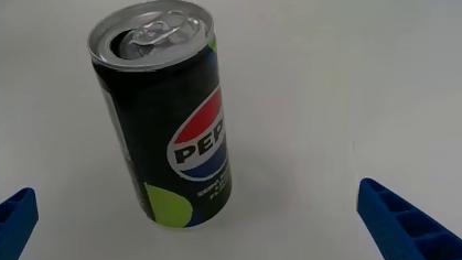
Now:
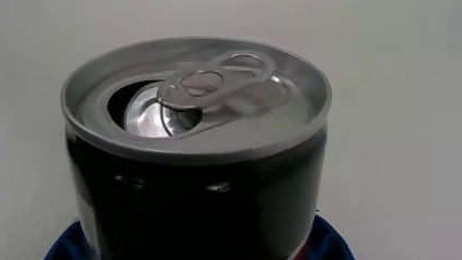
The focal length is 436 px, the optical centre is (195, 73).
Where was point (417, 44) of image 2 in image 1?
[343, 9]
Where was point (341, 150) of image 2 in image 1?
[272, 80]
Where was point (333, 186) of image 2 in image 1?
[263, 101]
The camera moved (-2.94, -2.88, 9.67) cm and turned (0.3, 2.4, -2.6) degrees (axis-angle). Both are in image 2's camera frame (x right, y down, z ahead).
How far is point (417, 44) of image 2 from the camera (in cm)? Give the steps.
In image 1: (343, 9)
Lens distortion: small
With the camera's turn undone = (343, 9) rotated by (-0.3, -2.4, 2.6) degrees = (325, 18)
Disparity in x = 325 - 417 = -92 px
Pixels from centre = 325 - 195 = 130 px
Depth = (focal length * move right - pixels from centre * move ahead) / disparity = (436 * (-2.94) - 130 * 9.67) / (-92) = (-1281.84 - 1257.1) / (-92) = -2538.94 / (-92) = 27.6 cm
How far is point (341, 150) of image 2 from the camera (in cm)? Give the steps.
In image 1: (272, 80)
Lens distortion: small
With the camera's turn undone = (272, 80) rotated by (-0.3, -2.4, 2.6) degrees = (253, 85)
Disparity in x = 253 - 341 = -88 px
Pixels from centre = 253 - 195 = 58 px
Depth = (focal length * move right - pixels from centre * move ahead) / disparity = (436 * (-2.94) - 58 * 9.67) / (-88) = (-1281.84 - 560.86) / (-88) = -1842.7 / (-88) = 20.9 cm
